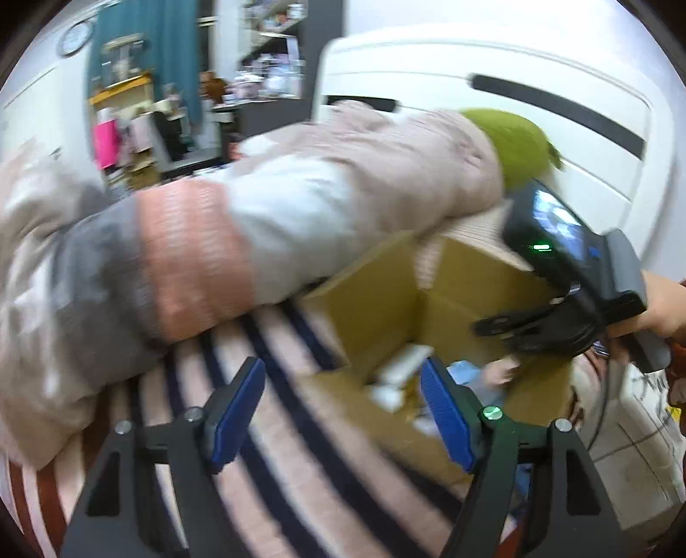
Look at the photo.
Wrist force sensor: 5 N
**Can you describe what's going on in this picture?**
A bed with a striped sheet and a bunched-up, multicoloured cover stands in a lived-in room. An open cardboard box with various items inside sits on the bed, and a hand on the right holds a black handheld device with a lit screen. Two dark gripper fingers with blue pads reach in from the bottom.

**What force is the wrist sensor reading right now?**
The wrist force sensor reads 5 N.

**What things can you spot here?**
I can see a bed, a bunched-up cover, a green pillow, an open cardboard box, a hand holding a black device, a wall clock and a teal curtain.

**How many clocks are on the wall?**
Just one.

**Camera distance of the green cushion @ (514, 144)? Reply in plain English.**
The camera is 45.1 cm from the green cushion @ (514, 144).

